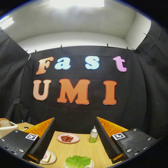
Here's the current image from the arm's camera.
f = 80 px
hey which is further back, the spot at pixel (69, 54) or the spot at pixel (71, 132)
spot at pixel (69, 54)

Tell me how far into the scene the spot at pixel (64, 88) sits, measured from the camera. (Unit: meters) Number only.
0.887

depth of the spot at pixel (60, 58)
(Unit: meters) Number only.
1.107

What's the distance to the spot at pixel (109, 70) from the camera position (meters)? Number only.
0.982

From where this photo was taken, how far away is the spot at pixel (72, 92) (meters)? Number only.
0.863

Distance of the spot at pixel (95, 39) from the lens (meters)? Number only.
1.599

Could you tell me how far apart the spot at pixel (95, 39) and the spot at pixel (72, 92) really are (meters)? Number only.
1.627

